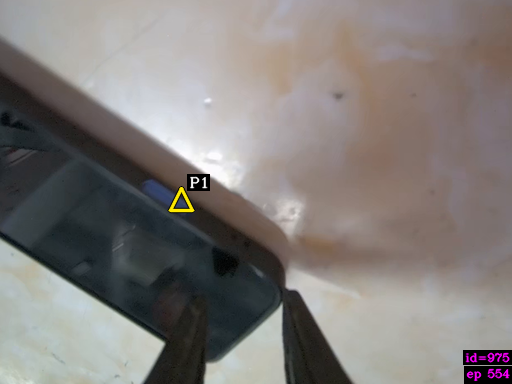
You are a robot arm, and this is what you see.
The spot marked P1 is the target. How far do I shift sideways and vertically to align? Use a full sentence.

The sideways and vertical offset from the gripper's axis to the spot marked P1 is 0.021 m left and 0.029 m up.

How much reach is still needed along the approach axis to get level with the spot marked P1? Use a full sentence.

Only counting the approach direction, the spot marked P1 is forward of the fingertip plane by 0.022 m.

